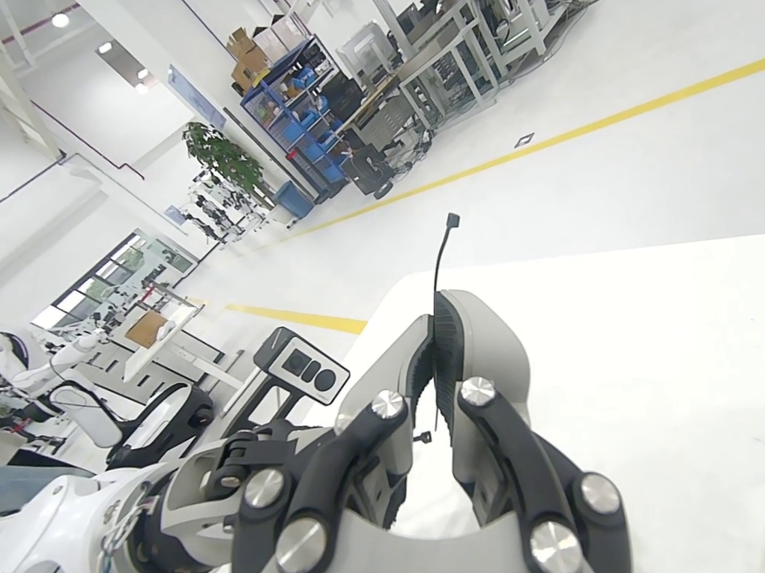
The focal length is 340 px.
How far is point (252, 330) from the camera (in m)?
3.365
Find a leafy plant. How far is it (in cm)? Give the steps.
Position in the image: (208, 146)
Edge pixels: (209, 171), (232, 142)
Apparent size = sqrt((232 - 209)^2 + (171 - 142)^2) = 37 px
Actual size ≈ 54.7 cm
Distance = focal length * actual size / apparent size = 340 * 54.7 / 37 = 502.6 cm
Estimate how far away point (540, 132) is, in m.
2.291
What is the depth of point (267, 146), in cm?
463.5
